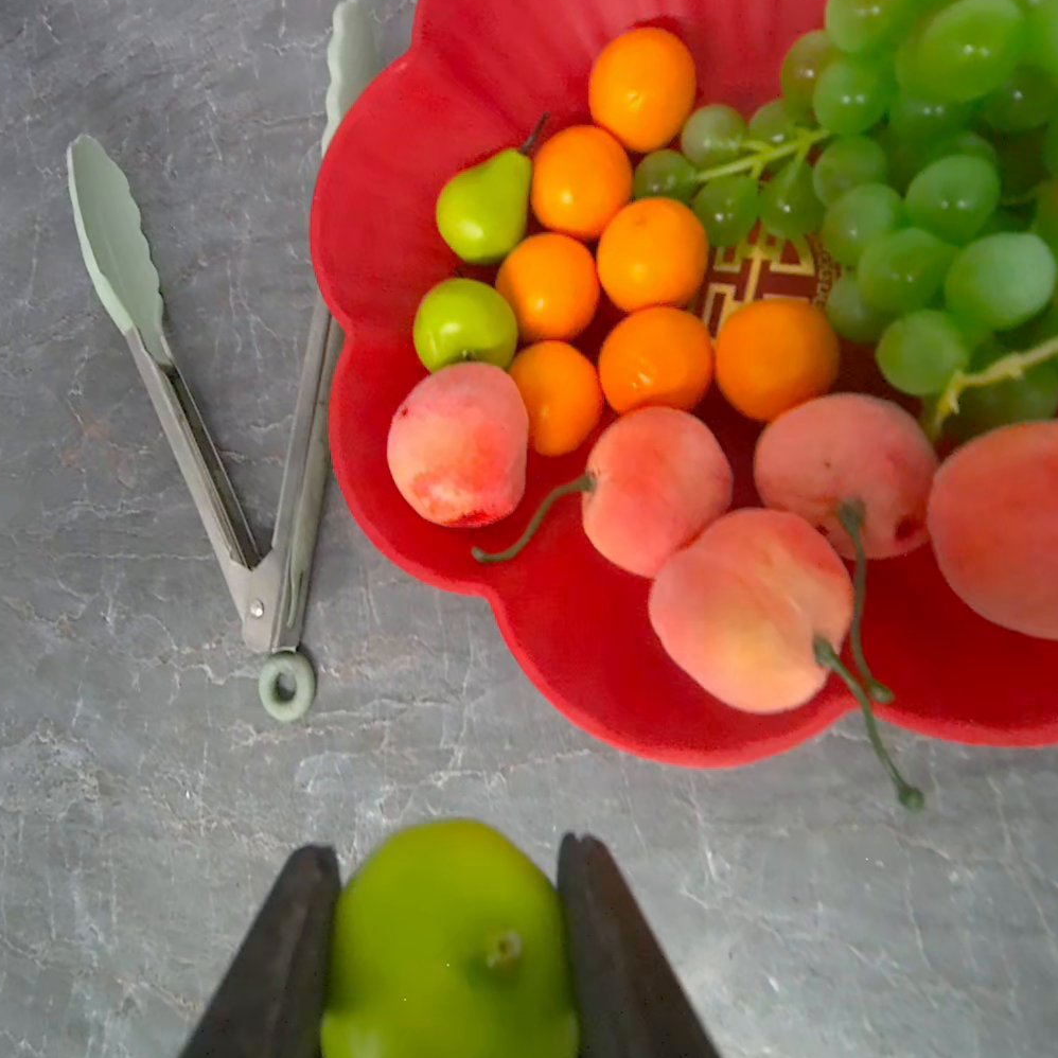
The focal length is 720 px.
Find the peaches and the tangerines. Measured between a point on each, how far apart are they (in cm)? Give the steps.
Peaches: pixel (748, 612), depth ≈ 15.2 cm
Tangerines: pixel (650, 254), depth ≈ 20.7 cm
Difference across the image ≈ 8.7 cm
Depth difference = 20.7 - 15.2 = 5.5 cm
Straight-line distance = sqrt(difference across the image^2 + depth difference^2) = sqrt(8.7^2 + 5.5^2) = 10.3 cm
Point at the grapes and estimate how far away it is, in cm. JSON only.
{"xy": [1045, 117], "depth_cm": 15.1}
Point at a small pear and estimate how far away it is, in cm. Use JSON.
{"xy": [448, 965], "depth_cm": 7.6}
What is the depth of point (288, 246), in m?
0.299
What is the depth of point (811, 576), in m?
0.152
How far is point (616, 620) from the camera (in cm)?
19.4
